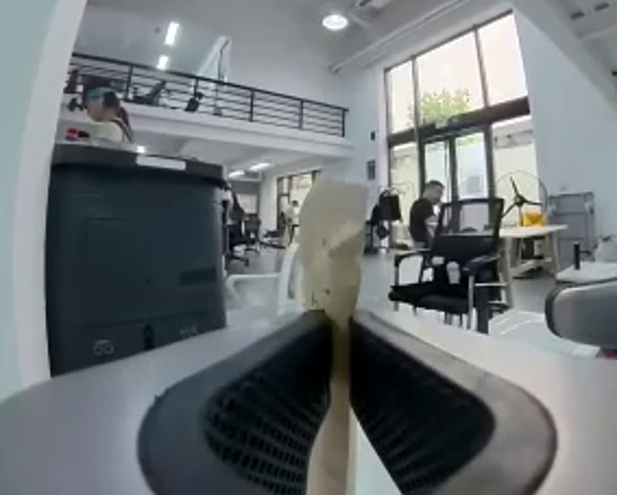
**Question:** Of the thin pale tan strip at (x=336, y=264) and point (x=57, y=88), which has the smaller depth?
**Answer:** The thin pale tan strip at (x=336, y=264) is closer.

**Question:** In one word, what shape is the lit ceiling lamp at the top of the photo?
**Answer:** Round

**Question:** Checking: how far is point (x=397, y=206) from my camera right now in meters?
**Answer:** The camera is 6.005m from point (x=397, y=206).

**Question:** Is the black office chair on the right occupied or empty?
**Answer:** Empty

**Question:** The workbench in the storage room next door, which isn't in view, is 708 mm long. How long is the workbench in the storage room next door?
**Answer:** 708 mm

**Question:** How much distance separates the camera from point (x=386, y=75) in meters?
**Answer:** Somewhere near 6.117m.

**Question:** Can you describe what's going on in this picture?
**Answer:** A gripper with two dark, ribbed fingers is holding a pale tan, flat object upright in the foreground. Behind it is a bright, high-ceilinged workspace with office chairs, a large dark bin-like container and tall windows. A few people are around the room, and a railing runs along an upper level.

